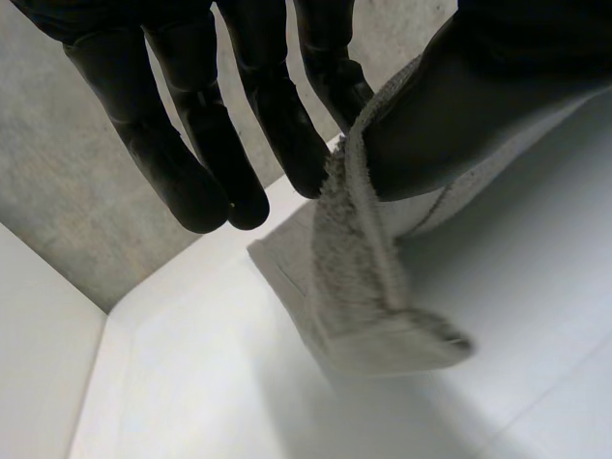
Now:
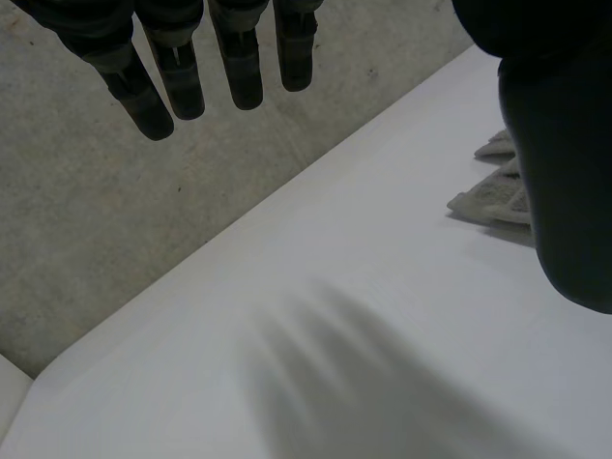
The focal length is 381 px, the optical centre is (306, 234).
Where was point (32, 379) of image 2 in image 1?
[106, 313]
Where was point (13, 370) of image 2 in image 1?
[89, 304]
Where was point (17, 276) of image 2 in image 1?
[89, 217]
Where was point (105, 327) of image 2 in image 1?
[171, 268]
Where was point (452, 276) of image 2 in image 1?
[578, 219]
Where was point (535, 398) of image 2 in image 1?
out of view
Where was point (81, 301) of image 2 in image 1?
[147, 242]
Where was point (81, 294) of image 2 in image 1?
[147, 236]
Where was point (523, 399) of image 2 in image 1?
out of view
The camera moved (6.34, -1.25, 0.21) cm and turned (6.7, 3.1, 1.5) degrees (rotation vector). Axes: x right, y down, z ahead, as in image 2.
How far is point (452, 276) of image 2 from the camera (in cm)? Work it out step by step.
In image 1: (578, 219)
Lens distortion: small
Without the rotation = (578, 219) rotated by (-6.7, -3.1, -1.5) degrees = (548, 257)
Parallax in x = 548 - 452 = 96 px
Pixels from centre = 548 - 306 = 242 px
Depth = (focal length · move right - pixels from centre · move ahead) / parallax = (381 · 6.34 - 242 · 0.21) / 96 = (2415.54 - 50.82) / 96 = 2364.72 / 96 = 24.6 cm
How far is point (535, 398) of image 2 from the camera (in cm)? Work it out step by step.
In image 1: out of view, so can't triangulate
Depth by eye ≈ 15.5 cm
